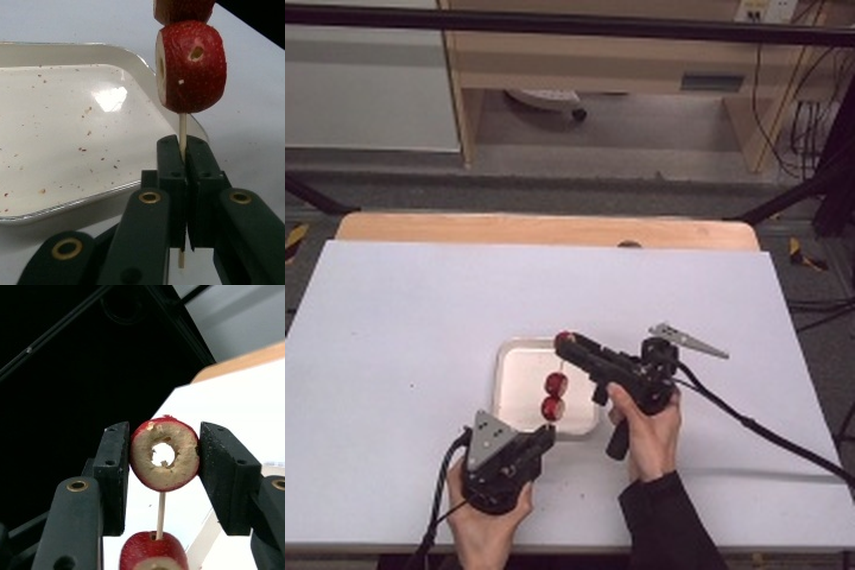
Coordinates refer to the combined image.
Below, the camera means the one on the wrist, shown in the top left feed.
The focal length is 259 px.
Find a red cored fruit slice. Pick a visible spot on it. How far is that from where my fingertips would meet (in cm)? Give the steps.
Where the fingertips would meet: pixel (175, 159), depth ≈ 11.4 cm
Red cored fruit slice: pixel (191, 67), depth ≈ 7.9 cm
Ahead = object depth − fingertip depth = 7.9 − 11.4 = -3.5 cm
Right of the fingertips ≈ 0.2 cm
Down from the fingertips ≈ -3.1 cm
Distance = √(ahead² + right² + down²) = √((-3.5)² + 0.2² + (-3.1)²) = 4.7 cm
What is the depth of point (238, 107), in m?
0.263
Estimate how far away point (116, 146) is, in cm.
17.4
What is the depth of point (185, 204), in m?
0.078
